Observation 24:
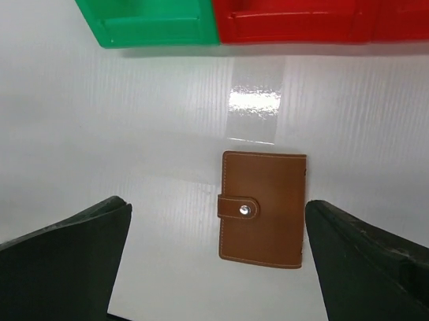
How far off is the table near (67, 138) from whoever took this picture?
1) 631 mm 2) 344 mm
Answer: 2
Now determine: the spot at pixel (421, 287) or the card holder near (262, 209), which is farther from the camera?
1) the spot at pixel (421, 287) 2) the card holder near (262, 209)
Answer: 2
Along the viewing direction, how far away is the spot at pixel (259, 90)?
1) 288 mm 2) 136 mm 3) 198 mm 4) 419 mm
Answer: 1
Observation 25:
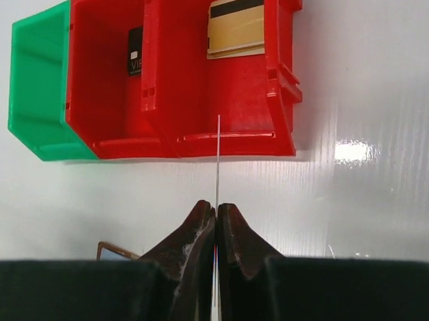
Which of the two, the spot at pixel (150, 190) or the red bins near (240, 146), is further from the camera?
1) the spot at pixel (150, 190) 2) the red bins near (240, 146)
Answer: 1
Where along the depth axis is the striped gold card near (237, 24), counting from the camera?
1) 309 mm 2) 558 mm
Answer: 1
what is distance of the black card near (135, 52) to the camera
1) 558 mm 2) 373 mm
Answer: 2
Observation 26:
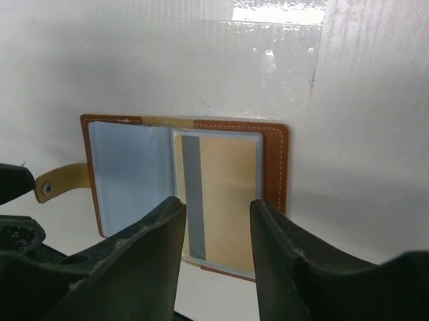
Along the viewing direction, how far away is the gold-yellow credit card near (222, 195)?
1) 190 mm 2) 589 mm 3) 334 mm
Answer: 1
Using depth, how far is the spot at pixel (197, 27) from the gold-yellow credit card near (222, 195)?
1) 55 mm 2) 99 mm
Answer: 2
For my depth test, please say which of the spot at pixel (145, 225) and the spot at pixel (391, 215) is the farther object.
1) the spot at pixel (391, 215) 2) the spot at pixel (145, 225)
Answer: 1
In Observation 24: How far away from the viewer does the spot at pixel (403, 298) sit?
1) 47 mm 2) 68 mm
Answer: 2
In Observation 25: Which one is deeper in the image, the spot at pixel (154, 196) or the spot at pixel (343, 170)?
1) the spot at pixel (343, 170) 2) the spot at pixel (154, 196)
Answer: 2
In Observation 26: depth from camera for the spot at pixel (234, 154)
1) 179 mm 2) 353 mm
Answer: 1
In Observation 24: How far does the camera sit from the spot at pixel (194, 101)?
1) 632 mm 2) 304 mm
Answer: 2
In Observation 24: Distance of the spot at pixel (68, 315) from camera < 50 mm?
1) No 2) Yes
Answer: 1
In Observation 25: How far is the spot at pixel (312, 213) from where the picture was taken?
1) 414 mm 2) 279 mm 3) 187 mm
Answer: 2
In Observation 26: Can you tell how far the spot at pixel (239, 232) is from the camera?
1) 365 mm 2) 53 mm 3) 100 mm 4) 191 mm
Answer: 4
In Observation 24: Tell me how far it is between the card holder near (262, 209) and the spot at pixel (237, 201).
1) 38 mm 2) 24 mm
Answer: 2
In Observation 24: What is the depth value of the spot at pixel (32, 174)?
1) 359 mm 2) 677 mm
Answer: 1
